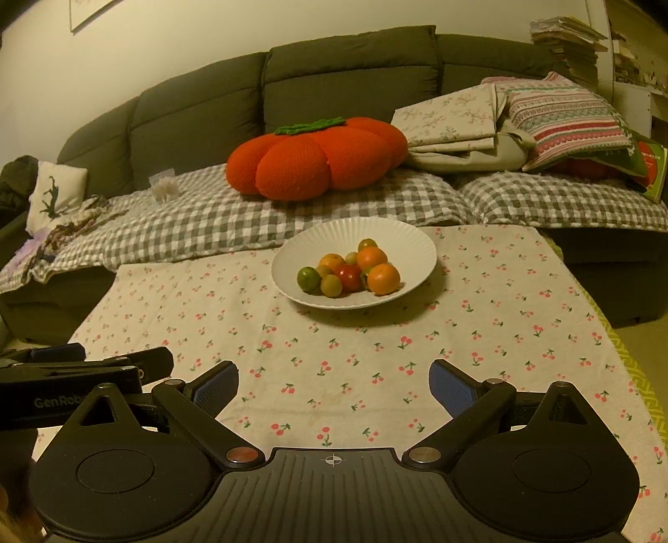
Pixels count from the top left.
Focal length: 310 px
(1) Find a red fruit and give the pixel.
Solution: <349, 277>
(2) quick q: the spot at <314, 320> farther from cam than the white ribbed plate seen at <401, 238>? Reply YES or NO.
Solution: NO
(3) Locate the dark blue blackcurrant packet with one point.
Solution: I can't answer that: there isn't a dark blue blackcurrant packet in the photo.
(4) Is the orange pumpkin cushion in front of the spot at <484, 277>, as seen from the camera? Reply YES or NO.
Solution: NO
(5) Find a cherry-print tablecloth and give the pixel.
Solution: <501, 318>
